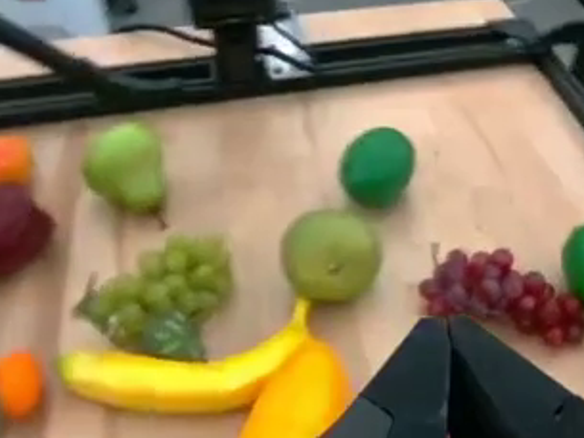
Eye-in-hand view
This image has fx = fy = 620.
**distance from camera to the point at 232,69? Round it.**
about 72 cm

**What's the camera's distance to the point at 167,314? Round it.**
about 48 cm

**For this image, determine the depth of the point at 293,186. Round it.**
about 62 cm

**What's the distance between the point at 115,219 and the point at 242,69? Round it.**
about 23 cm

**Depth reading at the point at 184,289? Round it.**
about 49 cm

**Ranking the point at 242,69 and the point at 115,219 by distance from the camera, which comes out farther?**
the point at 242,69

